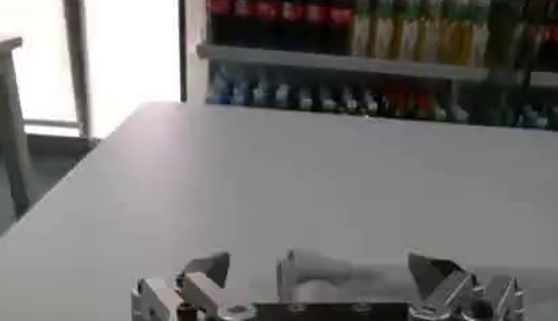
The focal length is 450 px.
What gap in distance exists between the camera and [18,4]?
1.971 metres

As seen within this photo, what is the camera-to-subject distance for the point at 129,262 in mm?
328

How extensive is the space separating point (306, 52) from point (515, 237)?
1.040 metres

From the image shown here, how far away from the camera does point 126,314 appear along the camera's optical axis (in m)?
0.282

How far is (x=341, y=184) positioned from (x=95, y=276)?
245mm

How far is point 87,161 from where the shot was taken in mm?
471

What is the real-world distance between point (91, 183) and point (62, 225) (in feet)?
0.235

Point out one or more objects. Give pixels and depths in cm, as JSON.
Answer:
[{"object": "tabletop", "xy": [373, 184], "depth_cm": 46.0}]

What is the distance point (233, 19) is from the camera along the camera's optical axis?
1.338 meters

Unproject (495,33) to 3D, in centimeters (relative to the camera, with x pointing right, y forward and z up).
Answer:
(65.8, 132.7, 38.8)

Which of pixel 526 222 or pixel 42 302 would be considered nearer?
pixel 42 302

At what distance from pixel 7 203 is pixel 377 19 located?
5.237 feet

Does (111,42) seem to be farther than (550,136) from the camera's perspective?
Yes

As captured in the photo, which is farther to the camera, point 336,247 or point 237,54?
point 237,54

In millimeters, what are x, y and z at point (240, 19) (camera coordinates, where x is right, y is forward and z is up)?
(-115, 1335, 422)

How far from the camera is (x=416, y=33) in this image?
1325mm

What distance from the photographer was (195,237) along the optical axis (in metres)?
0.359

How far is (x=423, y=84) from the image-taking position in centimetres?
152.7
